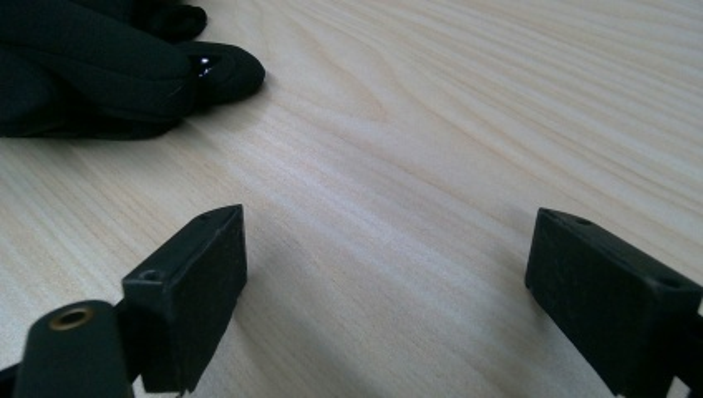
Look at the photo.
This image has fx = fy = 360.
| the spot at pixel x=151, y=251 camera distance | 10.8 cm |
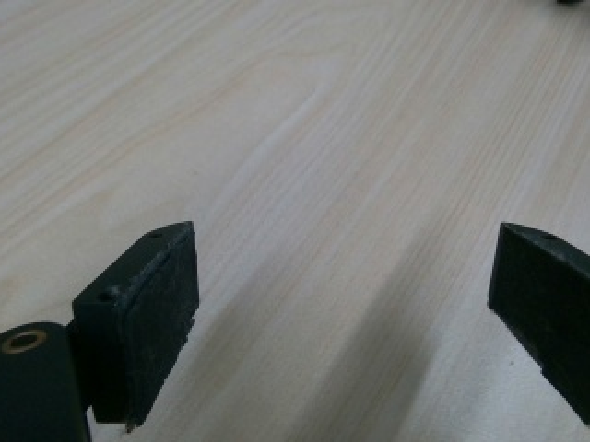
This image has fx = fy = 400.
| the spot at pixel x=533, y=190 camera distance | 14.7 cm |
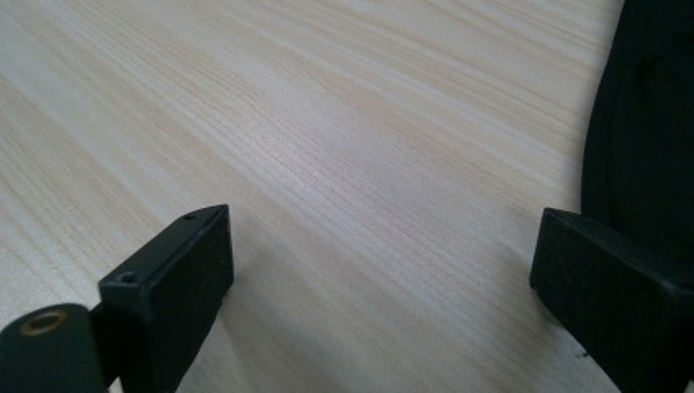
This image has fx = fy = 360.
| the spot at pixel x=467, y=63 camera distance | 14.4 cm |
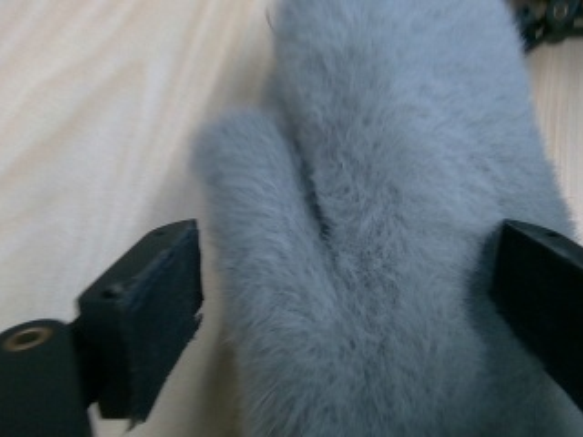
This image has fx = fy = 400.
| the spot at pixel x=460, y=274 camera distance | 9.0 cm |
